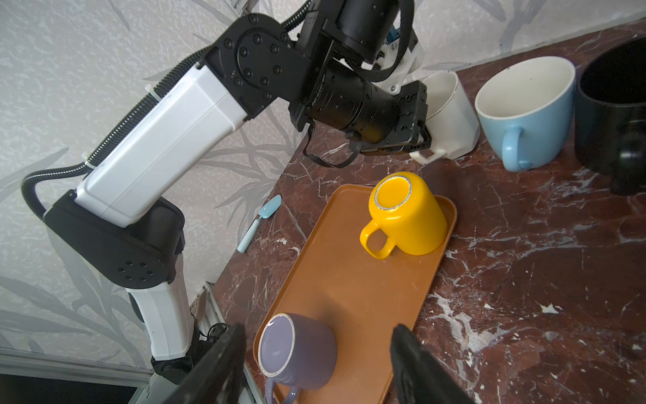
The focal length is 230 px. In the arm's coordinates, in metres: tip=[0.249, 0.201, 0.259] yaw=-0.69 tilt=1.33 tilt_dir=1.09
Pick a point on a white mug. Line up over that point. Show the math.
White mug: at (451, 115)
Spot straight below the gripper: (469, 398)
Error right in the picture ≈ 0.122 m (measured in the arm's xy plane; from this camera angle, the point appears left of the landing spot)
Error up in the picture ≈ 0.264 m
Picture right, in the arm's axes = (cos(yaw), sin(yaw)) = (cos(-0.69), sin(-0.69)) = (0.771, -0.637)
Picture up, in the arm's axes = (-sin(yaw), cos(yaw)) = (0.637, 0.771)
Move = error right * picture right + error up * picture up = 0.122 * (0.771, -0.637) + 0.264 * (0.637, 0.771) = (0.262, 0.126) m
Goal = tip + move = (0.249, 0.201) + (0.262, 0.126) = (0.511, 0.327) m
Length of the move = sqrt(0.262^2 + 0.126^2) = 0.291 m
Lined up to begin with (within 0.02 m)? 0.291 >= 0.02, so no
